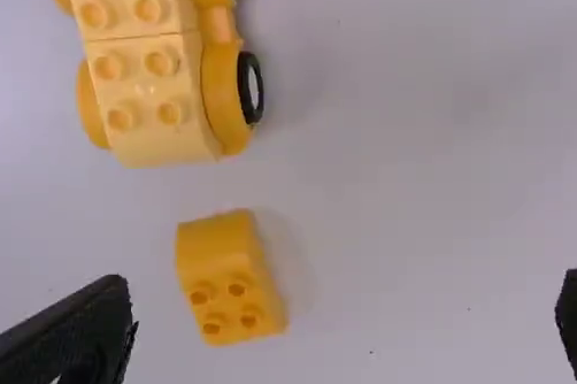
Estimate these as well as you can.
How far ahead of your fingertips is the block at column 225, row 282, counting only the way the gripper faces? [metres] Format: JSON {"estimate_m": 0.067}
Lateral shift needed to align the end effector with the block at column 225, row 282? [metres] Format: JSON Use signs: + is right. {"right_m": -0.049}
